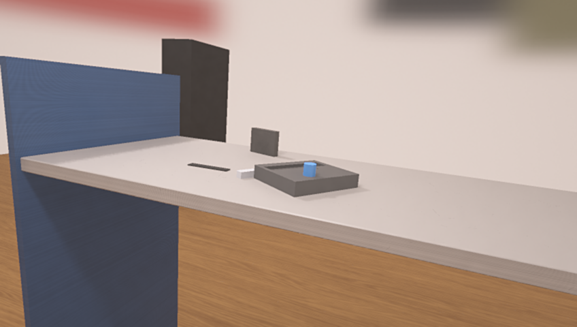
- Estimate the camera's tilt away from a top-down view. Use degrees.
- About 78 deg
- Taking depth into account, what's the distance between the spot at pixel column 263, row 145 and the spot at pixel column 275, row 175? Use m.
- About 0.34 meters
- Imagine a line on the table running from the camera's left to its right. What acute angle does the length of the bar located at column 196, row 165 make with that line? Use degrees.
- About 19 deg
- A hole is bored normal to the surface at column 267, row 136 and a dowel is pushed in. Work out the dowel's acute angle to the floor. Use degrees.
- About 0 deg
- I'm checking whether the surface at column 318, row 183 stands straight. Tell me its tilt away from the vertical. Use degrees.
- About 0 deg
